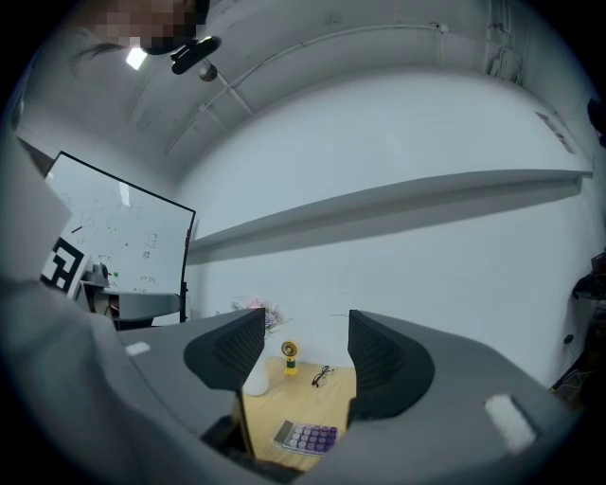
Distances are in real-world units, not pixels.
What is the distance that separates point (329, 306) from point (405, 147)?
796mm

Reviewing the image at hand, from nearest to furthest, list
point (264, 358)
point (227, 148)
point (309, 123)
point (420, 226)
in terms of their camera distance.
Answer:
point (420, 226)
point (264, 358)
point (309, 123)
point (227, 148)

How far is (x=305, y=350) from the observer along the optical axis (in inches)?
22.59

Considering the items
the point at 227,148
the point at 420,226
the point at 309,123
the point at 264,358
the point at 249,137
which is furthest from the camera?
the point at 227,148

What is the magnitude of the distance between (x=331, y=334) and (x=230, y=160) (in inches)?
57.52

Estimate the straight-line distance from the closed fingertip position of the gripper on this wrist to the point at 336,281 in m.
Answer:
0.55

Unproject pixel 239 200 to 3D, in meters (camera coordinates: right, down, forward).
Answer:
(-0.411, -0.243, 0.827)

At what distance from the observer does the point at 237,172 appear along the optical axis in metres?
0.95

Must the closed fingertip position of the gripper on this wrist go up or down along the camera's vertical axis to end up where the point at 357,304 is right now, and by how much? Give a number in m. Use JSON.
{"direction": "down", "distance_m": 0.224}

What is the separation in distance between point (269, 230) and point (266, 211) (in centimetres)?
18.3

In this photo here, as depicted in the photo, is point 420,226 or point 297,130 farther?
point 297,130

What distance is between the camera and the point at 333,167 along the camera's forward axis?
612mm

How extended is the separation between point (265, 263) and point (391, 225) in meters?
0.68

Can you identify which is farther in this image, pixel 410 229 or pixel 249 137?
pixel 249 137

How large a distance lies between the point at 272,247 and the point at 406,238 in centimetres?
68.7

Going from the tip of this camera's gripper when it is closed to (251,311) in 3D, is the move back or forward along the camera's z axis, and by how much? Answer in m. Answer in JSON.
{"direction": "back", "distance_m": 0.021}

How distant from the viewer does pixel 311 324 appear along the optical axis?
1.987ft

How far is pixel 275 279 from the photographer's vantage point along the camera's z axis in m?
0.74

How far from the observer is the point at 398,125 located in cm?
53.9

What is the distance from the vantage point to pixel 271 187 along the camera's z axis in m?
0.74

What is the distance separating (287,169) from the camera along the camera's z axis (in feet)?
2.40

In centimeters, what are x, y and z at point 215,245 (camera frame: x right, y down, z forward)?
(-73.2, 5.3, 105.4)

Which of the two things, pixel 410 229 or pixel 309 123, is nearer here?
pixel 410 229

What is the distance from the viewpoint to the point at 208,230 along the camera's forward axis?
0.88m

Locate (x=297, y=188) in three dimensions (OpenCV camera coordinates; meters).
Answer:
(-0.034, -0.245, 0.659)

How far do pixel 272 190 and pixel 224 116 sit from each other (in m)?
1.58

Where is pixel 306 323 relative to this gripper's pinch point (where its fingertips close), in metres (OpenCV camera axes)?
(0.013, 0.344, 0.508)
